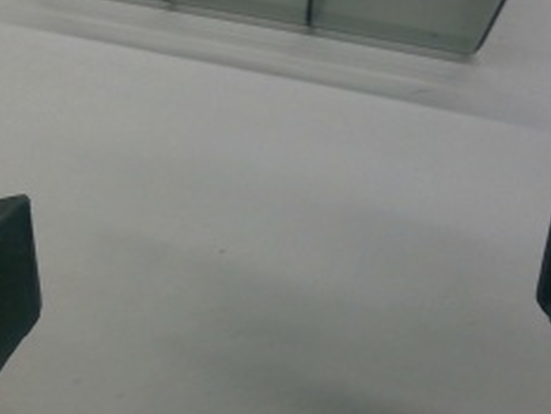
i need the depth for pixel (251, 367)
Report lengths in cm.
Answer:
around 14.1 cm
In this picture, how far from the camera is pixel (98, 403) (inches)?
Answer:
around 5.3 in
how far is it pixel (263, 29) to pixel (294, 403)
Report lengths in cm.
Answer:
around 14.4 cm
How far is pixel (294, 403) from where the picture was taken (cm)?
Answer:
around 13.7 cm
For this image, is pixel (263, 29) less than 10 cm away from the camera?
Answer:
no
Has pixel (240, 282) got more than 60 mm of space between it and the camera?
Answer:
yes
